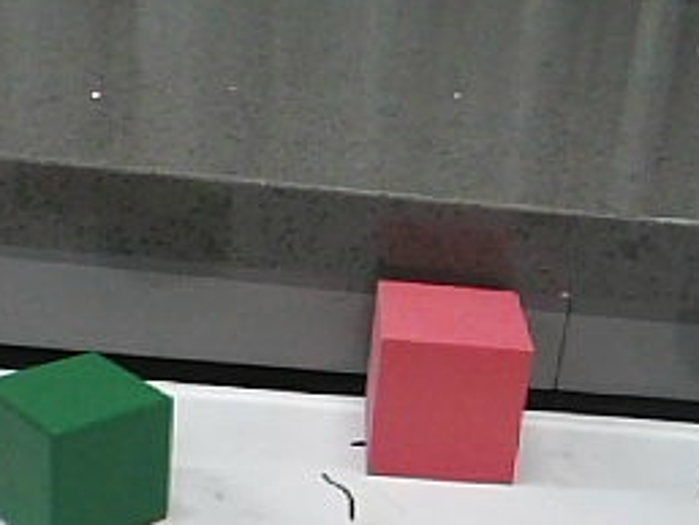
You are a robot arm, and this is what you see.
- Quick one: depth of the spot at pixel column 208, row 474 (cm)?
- 51.5 centimeters or so.
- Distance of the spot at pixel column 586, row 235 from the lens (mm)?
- It's 562 millimeters away.
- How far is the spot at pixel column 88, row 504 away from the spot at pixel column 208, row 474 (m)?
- Around 0.069 meters.
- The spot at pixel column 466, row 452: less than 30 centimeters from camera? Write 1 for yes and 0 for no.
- 0
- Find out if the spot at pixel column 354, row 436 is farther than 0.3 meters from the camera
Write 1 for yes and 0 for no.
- 1
